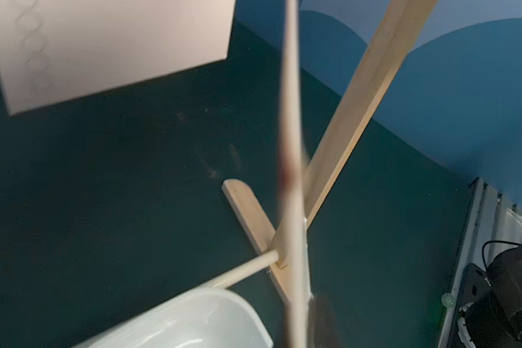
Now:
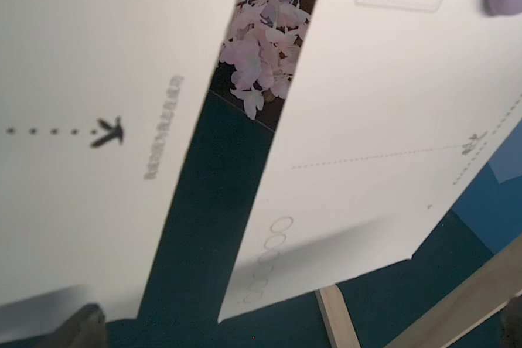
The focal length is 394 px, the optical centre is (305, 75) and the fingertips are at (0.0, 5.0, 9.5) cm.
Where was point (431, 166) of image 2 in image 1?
out of view
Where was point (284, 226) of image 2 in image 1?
out of view
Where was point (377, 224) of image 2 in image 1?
out of view
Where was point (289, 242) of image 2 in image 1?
[46, 2]
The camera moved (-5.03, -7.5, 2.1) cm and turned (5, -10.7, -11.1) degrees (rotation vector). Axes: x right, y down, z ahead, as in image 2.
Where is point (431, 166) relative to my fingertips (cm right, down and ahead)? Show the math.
Match in image 1: out of view, so can't triangulate
Depth by eye ≈ 13.4 cm
Right of the camera ≈ 4.3 cm
Down from the camera ≈ 2.9 cm
From the fingertips = (right, down, depth) − fingertips = (4.3, 2.9, 13.4) − (0.0, 5.0, 9.5) = (4.3, -2.1, 3.9) cm
If I closed now, would that point be between the fingertips? no
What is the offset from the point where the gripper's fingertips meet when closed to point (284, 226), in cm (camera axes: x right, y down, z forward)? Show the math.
Match in image 1: out of view, so can't triangulate
Depth by eye ≈ 12.0 cm
Right of the camera ≈ -0.6 cm
Down from the camera ≈ 4.3 cm
From the fingertips = (right, down, depth) − fingertips = (-0.6, 4.3, 12.0) − (0.0, 5.0, 9.5) = (-0.6, -0.7, 2.5) cm
If I closed now, would that point be between the fingertips? no
